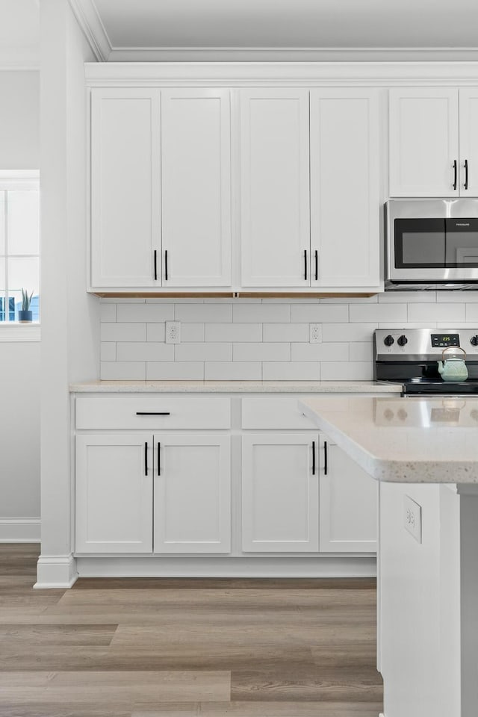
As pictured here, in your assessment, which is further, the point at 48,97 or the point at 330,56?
the point at 330,56

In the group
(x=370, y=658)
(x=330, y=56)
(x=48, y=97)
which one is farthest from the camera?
(x=330, y=56)

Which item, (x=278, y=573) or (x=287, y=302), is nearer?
(x=278, y=573)

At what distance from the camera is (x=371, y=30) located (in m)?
3.13

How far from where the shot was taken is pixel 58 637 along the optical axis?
2170mm

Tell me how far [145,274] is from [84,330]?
1.42 feet

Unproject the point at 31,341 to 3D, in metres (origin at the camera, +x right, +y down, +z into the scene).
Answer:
(-1.21, -0.10, 3.38)

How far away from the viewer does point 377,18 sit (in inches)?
118

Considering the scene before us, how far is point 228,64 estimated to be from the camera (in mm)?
2988

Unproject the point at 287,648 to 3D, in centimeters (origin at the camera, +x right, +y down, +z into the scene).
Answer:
(18, 104, 208)

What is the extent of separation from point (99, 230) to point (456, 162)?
1.90 metres

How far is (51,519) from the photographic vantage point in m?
2.72

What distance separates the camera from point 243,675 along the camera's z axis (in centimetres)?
191

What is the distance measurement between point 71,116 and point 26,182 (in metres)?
0.83

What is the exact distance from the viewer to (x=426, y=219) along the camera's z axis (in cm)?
299

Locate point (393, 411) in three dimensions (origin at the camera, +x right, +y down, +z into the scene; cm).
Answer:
(34, 12, 126)

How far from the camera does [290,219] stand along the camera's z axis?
119 inches

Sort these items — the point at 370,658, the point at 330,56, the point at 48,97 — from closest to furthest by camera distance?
1. the point at 370,658
2. the point at 48,97
3. the point at 330,56

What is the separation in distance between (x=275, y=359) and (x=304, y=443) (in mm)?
722

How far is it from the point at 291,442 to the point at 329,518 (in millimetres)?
411

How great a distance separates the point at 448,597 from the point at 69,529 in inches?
84.1

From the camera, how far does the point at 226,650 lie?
2068 millimetres
